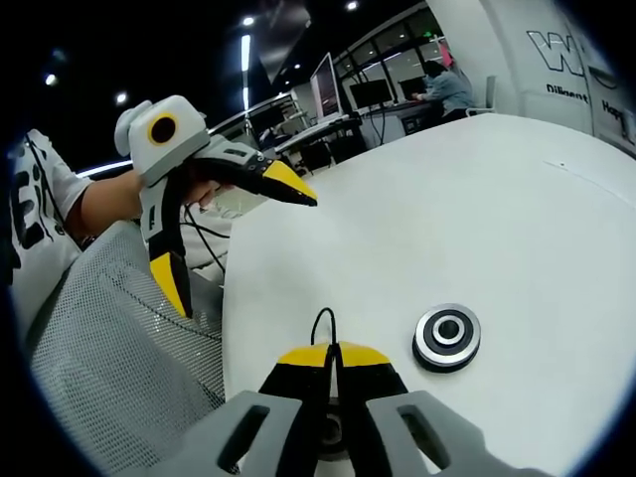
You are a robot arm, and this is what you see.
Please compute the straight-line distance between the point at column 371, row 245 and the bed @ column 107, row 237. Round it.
I can't find the bed in this picture.
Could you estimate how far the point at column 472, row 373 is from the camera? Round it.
8 centimeters
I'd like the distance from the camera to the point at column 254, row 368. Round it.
15 centimeters
